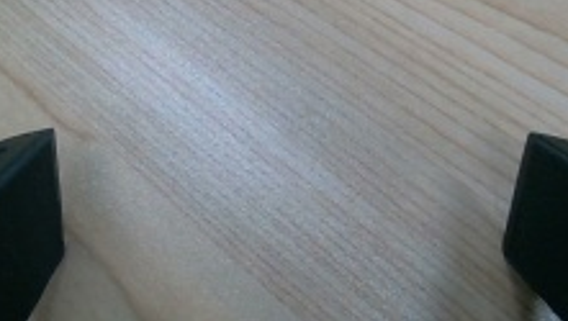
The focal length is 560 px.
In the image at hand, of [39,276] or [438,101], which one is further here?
[438,101]

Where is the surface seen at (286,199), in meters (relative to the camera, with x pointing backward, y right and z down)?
(-0.106, 0.000, 0.007)

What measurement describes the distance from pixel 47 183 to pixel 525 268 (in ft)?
0.26

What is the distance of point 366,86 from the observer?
0.388 ft

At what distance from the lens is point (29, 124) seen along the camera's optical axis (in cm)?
10.8

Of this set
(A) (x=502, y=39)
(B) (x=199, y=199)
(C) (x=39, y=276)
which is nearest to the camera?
(C) (x=39, y=276)

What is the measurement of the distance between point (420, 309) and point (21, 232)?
6.6 centimetres

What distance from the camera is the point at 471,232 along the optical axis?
0.11 m

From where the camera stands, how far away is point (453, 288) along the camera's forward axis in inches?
3.99

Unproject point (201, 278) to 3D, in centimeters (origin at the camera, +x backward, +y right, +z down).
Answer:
(-9.8, -1.5, 2.1)

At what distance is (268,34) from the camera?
12.2 centimetres

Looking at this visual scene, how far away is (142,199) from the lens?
10.3 cm

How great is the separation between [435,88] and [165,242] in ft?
0.21

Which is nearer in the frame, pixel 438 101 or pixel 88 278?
pixel 88 278

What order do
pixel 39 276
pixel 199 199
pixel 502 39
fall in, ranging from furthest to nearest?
1. pixel 502 39
2. pixel 199 199
3. pixel 39 276

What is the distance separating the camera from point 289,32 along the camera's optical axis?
0.12 metres

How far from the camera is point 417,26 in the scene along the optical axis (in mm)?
126

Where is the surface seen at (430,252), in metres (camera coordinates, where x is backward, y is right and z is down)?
(-0.104, 0.026, 0.016)

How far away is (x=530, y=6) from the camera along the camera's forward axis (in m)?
0.13

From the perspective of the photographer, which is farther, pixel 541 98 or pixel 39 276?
pixel 541 98

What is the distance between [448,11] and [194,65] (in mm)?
59
